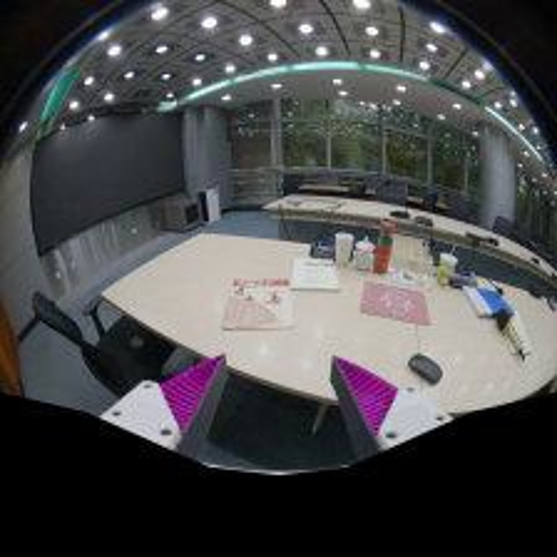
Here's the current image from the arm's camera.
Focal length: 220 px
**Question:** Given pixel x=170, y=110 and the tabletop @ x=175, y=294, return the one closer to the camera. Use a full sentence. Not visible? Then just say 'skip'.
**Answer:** Comparing pixel x=170, y=110 and the tabletop @ x=175, y=294, the smaller distance from the camera belongs to the tabletop @ x=175, y=294.

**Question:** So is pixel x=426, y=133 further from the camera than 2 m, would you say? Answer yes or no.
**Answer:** Yes.

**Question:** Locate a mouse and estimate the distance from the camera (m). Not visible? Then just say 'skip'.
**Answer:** x=423, y=369, 0.4 m

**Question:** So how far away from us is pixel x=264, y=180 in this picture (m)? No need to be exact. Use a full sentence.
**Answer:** Measured from the camera, pixel x=264, y=180 is 5.2 m away.

